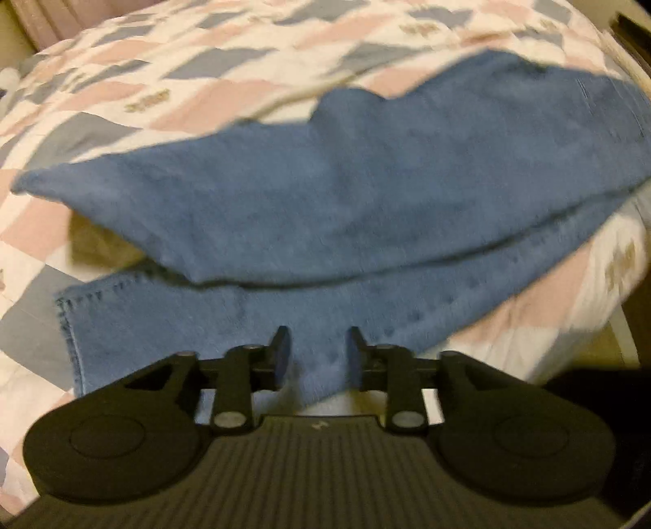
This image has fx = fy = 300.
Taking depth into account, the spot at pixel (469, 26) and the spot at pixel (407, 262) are 54.7 centimetres apart.
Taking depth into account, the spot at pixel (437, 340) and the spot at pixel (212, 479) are 16.3 centimetres apart.
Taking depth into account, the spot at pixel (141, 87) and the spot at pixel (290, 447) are 54.6 centimetres apart.
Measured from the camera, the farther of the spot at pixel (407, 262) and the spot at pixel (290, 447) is the spot at pixel (407, 262).
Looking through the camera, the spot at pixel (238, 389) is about 7.4 centimetres away.
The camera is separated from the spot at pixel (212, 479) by 4.2 centimetres.
